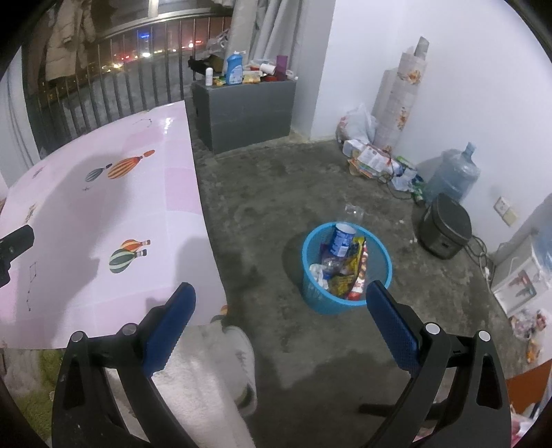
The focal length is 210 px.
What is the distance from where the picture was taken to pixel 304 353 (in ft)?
1.841

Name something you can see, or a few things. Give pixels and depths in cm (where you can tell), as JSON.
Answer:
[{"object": "concrete floor", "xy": [276, 193], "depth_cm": 97.6}, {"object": "blue trash basket", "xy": [312, 293]}]

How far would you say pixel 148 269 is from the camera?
0.586ft

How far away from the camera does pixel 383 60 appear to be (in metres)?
1.012

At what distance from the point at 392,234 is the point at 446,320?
47.8 cm

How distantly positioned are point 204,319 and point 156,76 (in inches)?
98.59

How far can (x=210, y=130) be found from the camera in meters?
1.009

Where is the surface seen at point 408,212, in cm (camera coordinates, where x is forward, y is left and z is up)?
(100.8, -68.5, 8.9)

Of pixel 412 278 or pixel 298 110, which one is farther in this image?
pixel 298 110

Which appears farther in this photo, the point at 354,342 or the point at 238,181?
the point at 238,181

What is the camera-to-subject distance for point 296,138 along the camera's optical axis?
1358 mm

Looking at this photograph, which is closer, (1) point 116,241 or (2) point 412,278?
(1) point 116,241

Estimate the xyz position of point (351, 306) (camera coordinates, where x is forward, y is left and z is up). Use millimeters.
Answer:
(466, -163, -184)

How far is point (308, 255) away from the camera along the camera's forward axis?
0.610 meters

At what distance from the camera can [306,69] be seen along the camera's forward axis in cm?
106.6

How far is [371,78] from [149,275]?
1.626 metres

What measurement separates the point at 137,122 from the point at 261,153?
0.845m

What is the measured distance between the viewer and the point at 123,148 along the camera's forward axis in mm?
322
